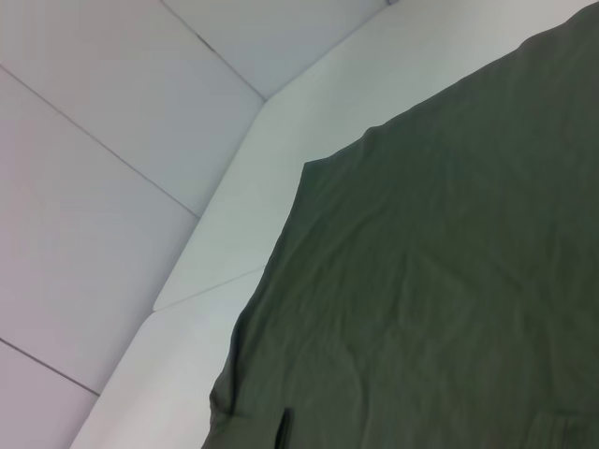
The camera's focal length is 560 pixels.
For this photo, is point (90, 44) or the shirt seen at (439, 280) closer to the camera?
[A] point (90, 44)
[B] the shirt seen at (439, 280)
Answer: B
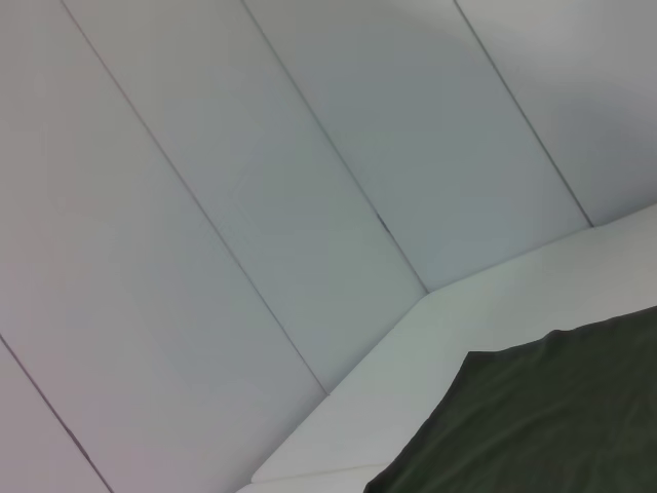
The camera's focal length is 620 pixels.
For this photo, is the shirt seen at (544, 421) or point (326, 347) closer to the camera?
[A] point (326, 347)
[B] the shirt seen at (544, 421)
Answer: B
